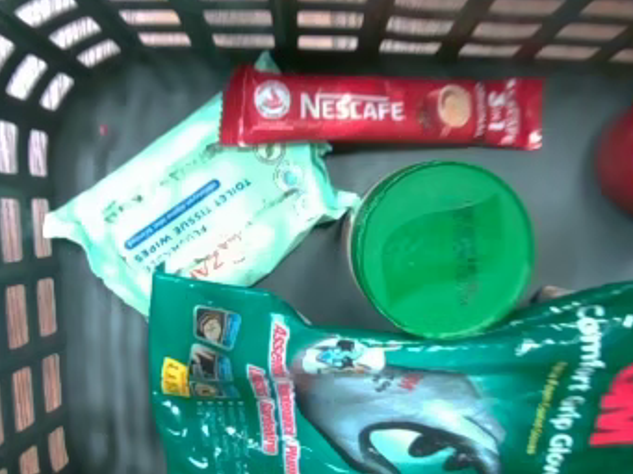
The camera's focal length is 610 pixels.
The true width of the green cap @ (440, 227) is 0.07 metres.
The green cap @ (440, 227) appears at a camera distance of 0.22 metres.
